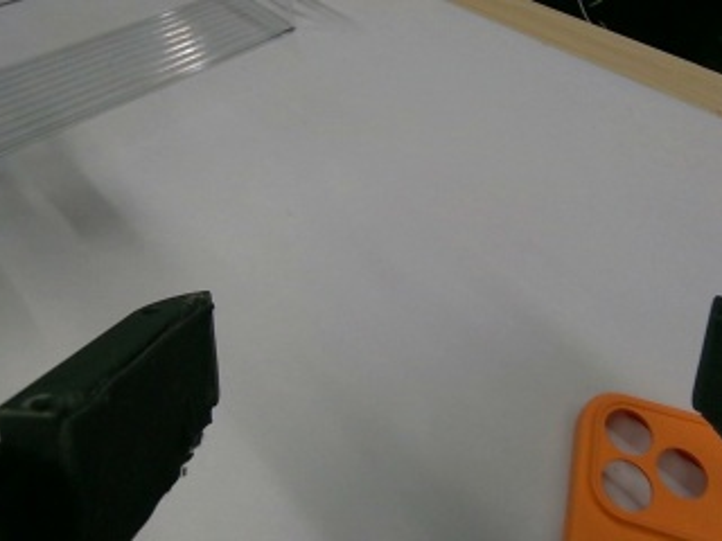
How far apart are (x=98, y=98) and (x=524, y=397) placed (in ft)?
1.076

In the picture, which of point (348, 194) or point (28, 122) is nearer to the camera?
point (348, 194)

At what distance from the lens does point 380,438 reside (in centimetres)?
18.4

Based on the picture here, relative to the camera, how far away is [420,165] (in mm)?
278

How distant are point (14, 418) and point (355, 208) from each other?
0.211 metres

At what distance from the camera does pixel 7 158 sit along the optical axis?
30.7cm

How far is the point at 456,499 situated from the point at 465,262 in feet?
0.350

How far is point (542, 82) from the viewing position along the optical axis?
1.059 feet

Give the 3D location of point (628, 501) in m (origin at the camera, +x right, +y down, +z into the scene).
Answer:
(0.089, 0.077, 0.155)

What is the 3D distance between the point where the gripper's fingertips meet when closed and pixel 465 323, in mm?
105

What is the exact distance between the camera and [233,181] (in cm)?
28.0

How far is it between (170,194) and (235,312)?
93mm

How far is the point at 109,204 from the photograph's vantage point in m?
0.276

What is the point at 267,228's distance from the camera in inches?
10.09

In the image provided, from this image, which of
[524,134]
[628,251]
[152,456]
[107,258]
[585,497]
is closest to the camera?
[152,456]

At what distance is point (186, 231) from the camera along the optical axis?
0.259 m

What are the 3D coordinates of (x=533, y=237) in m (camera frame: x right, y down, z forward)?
(0.086, -0.016, 0.238)

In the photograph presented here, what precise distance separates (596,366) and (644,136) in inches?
6.61

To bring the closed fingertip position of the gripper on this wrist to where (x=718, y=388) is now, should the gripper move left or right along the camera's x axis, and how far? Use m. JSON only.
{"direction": "right", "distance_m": 0.042}

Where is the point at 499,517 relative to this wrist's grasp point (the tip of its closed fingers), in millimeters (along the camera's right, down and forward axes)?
(28, 78, 52)

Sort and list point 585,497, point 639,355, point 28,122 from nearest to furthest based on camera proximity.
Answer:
point 585,497 < point 639,355 < point 28,122

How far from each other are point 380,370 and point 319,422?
31 millimetres

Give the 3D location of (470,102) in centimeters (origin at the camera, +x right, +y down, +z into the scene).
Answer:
(7.1, -10.9, 31.3)

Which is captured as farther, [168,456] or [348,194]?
[348,194]

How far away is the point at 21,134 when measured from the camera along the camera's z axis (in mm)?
322

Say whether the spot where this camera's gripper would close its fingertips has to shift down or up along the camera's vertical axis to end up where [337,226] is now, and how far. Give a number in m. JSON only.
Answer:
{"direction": "up", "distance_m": 0.029}
